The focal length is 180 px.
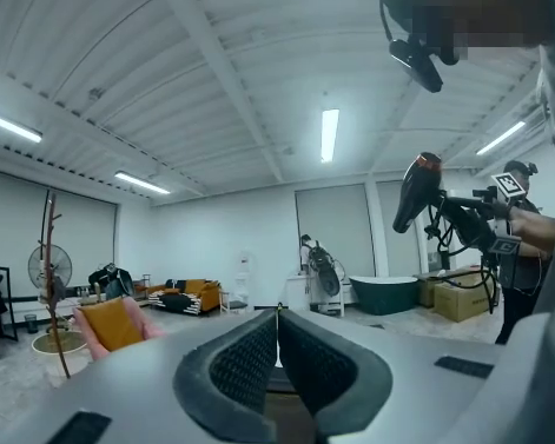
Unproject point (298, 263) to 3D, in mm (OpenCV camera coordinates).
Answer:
(438, 855, 3607)

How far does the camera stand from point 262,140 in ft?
7.40

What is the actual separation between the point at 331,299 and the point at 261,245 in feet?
5.94

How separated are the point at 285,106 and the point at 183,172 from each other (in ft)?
7.96

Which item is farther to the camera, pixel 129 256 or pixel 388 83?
pixel 129 256

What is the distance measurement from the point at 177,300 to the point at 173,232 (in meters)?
1.82

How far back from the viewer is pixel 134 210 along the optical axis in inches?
155.61

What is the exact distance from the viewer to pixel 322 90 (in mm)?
1659

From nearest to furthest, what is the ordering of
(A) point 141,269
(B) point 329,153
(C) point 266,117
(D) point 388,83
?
(D) point 388,83 < (C) point 266,117 < (B) point 329,153 < (A) point 141,269

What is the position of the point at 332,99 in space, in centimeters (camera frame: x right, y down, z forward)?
(64.6, -143.7, 179.5)

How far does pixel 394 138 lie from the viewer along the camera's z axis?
2.37 m

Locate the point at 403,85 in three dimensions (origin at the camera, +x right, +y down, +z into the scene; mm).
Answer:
(1435, -1564, 1480)

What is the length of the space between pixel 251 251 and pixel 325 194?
206.0 cm

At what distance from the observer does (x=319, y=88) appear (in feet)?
5.39

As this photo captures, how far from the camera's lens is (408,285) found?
101.06 inches

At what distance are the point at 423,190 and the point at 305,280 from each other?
293.4 cm

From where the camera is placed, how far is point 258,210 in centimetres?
397.1

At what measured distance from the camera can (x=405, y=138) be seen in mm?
2464

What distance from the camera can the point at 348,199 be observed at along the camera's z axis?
3.75 meters

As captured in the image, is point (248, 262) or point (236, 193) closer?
point (248, 262)

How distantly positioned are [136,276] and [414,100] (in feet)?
20.44

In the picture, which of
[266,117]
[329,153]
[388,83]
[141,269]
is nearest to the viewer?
[388,83]

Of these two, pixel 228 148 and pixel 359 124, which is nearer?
pixel 359 124
